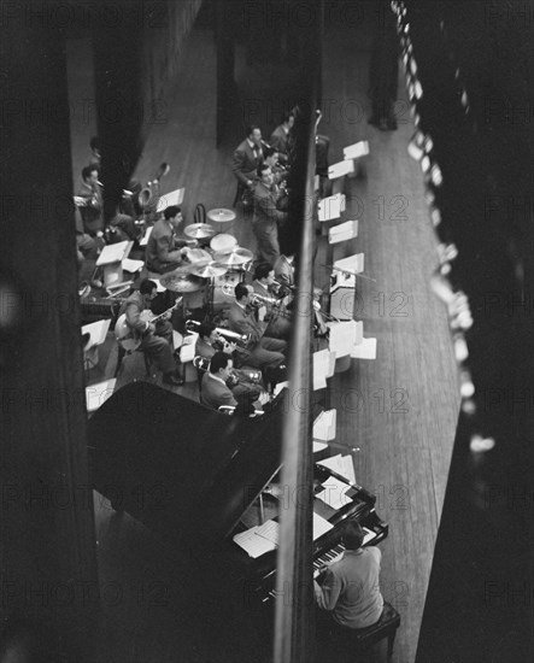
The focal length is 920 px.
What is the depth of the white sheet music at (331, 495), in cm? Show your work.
Edges: (321, 484), (351, 502)
Real size ≈ 27.2 cm
Size in the image = √((351 - 321)² + (502 - 484)²) = 35 px
Distance from the camera = focal length × real size / size in the image = 920 × 27.2 / 35 = 715.0 cm
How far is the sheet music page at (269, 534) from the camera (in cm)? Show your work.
Edges: (274, 519), (274, 544)
Real size ≈ 18.1 cm
Size in the image = 544 - 519 = 25 px
Distance from the camera = focal length × real size / size in the image = 920 × 18.1 / 25 = 666.1 cm
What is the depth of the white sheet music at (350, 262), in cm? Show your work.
Edges: (333, 268), (364, 259)
Real size ≈ 37.5 cm
Size in the image = √((364 - 333)² + (268 - 259)²) = 32 px
Distance from the camera = focal length × real size / size in the image = 920 × 37.5 / 32 = 1078.1 cm
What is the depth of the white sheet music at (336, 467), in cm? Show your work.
Edges: (319, 461), (355, 483)
Real size ≈ 37.0 cm
Size in the image = √((355 - 319)² + (483 - 461)²) = 42 px
Distance from the camera = focal length × real size / size in the image = 920 × 37.0 / 42 = 810.5 cm
